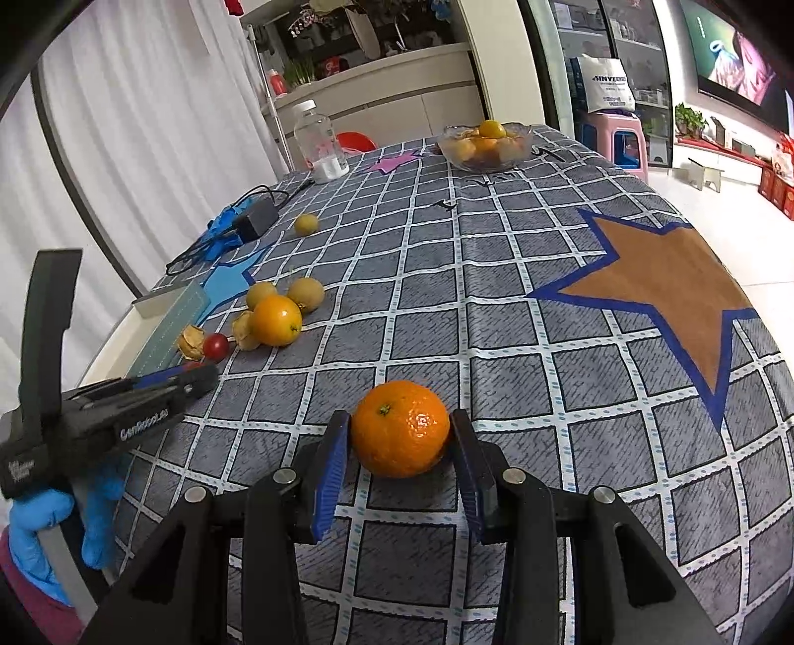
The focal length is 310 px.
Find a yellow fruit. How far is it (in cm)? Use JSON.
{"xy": [307, 292], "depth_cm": 20.6}
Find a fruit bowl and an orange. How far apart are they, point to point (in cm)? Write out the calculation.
Fruit bowl: pixel (472, 153), depth ≈ 30.8 cm
Orange: pixel (401, 421), depth ≈ 10.3 cm
Offset in the image plane ≈ 26.3 cm
Depth offset = 30.8 - 10.3 = 20.5 cm
Straight-line distance = sqrt(offset in the image plane^2 + depth offset^2) = sqrt(26.3^2 + 20.5^2) = 33.3 cm
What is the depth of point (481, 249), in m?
0.213
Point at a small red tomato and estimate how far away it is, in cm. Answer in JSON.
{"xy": [216, 343], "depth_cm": 20.7}
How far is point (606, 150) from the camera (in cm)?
108.2
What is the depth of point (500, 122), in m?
1.119
